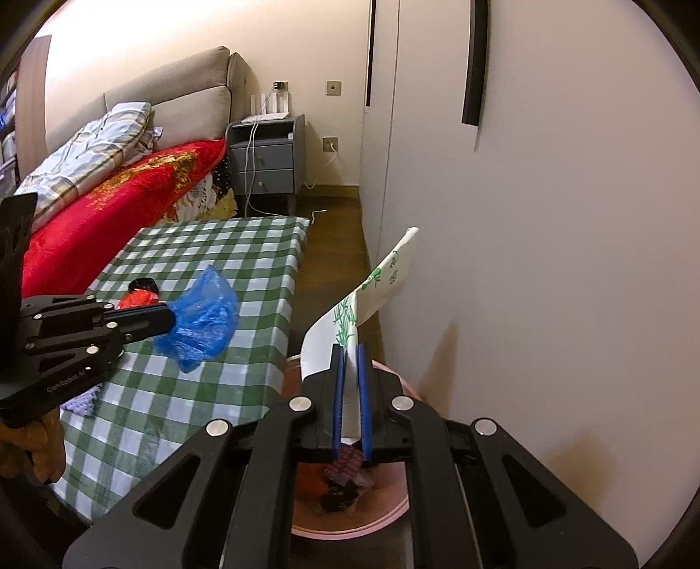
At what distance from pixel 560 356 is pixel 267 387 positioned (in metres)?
0.281

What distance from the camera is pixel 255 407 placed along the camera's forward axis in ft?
0.849

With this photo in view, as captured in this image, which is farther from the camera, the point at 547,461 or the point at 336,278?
the point at 336,278

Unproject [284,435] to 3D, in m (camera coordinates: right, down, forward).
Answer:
(-0.018, 0.040, 0.064)

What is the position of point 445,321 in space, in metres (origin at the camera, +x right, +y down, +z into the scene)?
(0.108, 0.037, 0.286)

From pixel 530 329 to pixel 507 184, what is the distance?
10.3cm

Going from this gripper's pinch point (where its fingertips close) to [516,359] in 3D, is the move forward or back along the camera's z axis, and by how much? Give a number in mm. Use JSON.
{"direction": "forward", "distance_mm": 25}

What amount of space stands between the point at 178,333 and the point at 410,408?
155 millimetres

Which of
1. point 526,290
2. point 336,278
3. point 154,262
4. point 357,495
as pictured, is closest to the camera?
point 526,290

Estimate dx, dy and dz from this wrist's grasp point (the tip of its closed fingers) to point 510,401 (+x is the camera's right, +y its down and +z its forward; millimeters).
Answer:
(113, 44, 24)

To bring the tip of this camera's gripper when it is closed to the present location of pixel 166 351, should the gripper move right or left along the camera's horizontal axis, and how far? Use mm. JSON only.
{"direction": "left", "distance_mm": 126}

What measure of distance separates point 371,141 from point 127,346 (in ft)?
3.278

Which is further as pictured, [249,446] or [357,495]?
[357,495]

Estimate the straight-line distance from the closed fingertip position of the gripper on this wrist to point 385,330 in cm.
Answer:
52.9

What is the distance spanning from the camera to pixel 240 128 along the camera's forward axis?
1.059 metres

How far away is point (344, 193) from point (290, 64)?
878 mm

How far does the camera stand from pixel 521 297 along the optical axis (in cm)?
15.2

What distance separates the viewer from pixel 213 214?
1017 mm

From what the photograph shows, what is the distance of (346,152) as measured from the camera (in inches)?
56.33

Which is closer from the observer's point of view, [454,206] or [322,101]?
[454,206]

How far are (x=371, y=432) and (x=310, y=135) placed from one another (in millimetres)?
1590

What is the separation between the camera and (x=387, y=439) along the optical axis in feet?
0.224

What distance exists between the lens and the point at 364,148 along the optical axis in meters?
1.222

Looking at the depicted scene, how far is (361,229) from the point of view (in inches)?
50.79

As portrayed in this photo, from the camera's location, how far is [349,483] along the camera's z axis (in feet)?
1.248

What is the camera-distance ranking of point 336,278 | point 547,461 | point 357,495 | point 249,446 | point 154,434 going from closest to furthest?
1. point 249,446
2. point 547,461
3. point 154,434
4. point 357,495
5. point 336,278

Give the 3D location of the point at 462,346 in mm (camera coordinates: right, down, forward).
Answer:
(110, 57, 240)
